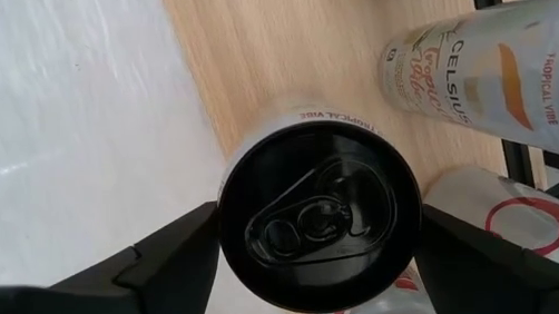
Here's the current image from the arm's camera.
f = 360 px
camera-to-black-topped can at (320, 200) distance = 10 cm
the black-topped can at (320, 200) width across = 6 cm
